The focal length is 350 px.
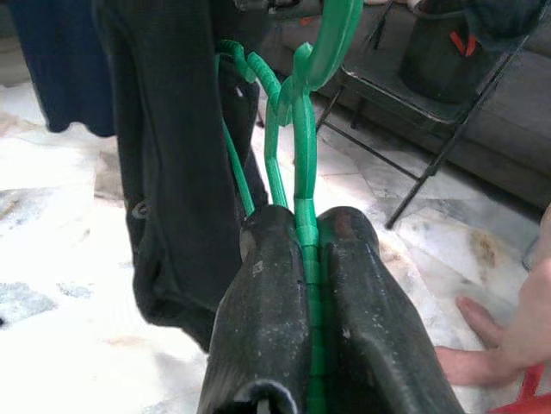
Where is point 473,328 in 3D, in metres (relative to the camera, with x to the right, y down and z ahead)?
(0.536, 0.334, 0.968)

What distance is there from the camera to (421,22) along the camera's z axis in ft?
3.044

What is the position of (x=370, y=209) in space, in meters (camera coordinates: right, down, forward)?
(0.313, 0.005, 1.211)

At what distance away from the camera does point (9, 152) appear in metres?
1.055

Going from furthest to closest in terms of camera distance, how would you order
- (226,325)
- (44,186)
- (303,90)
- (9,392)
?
(44,186) → (9,392) → (303,90) → (226,325)

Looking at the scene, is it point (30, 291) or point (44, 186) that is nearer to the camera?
point (30, 291)

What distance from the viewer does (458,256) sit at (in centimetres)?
115.2

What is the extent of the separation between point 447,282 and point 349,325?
3.750 ft

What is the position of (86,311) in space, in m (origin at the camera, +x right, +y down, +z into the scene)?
(-0.444, 0.238, 0.795)

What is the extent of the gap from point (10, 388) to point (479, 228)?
1415 mm

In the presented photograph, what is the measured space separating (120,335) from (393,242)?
0.825 meters

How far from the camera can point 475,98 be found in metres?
1.009

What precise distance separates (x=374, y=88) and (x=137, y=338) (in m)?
0.880

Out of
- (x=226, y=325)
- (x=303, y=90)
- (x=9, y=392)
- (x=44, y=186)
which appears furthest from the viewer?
(x=44, y=186)

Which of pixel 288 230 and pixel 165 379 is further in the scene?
pixel 165 379

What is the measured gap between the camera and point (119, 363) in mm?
741

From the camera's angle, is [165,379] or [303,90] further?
[165,379]

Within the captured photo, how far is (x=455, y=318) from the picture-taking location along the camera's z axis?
0.983 meters

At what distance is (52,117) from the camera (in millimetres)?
958

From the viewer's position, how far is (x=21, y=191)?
3.197ft

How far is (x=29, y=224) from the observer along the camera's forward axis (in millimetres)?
910

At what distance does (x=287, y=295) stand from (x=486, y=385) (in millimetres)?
1012

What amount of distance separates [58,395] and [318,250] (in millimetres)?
832
